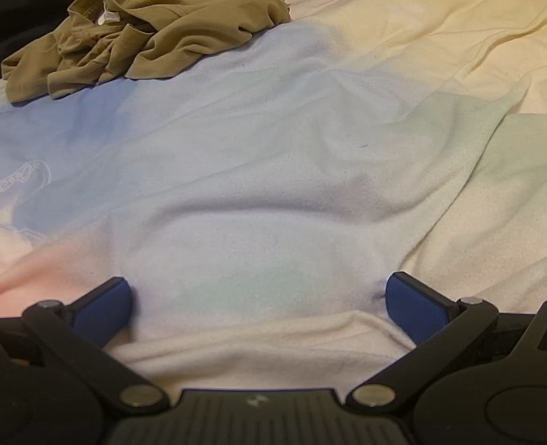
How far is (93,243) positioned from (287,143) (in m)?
0.110

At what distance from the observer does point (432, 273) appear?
0.435 ft

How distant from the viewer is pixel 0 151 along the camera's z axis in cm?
27.5

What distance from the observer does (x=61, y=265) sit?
165mm

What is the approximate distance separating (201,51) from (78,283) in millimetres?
209

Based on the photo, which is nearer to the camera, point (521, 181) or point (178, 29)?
point (521, 181)

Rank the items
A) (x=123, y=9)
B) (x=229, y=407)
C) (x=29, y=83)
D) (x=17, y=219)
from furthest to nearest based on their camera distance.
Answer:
(x=29, y=83) → (x=123, y=9) → (x=17, y=219) → (x=229, y=407)

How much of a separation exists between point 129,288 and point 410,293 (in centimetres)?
10.0

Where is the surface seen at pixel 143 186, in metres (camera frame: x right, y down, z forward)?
(-0.069, -0.018, 0.200)

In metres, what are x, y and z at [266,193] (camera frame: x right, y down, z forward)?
(-0.003, -0.013, 0.171)

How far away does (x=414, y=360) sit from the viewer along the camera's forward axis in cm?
7.0

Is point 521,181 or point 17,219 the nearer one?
point 521,181

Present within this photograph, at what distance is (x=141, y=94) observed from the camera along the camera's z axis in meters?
0.281

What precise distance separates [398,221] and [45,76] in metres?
0.385

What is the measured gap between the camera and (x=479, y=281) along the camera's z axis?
0.399ft

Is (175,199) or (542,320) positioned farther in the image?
(175,199)

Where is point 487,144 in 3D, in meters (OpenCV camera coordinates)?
(0.111, -0.038, 0.181)

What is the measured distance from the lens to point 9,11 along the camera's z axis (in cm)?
41.8

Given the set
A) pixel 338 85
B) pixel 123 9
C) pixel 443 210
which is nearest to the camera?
pixel 443 210

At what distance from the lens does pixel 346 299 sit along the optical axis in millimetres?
136

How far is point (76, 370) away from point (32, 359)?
0.020 m

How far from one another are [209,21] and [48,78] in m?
0.168

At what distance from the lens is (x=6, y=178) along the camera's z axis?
0.243 metres
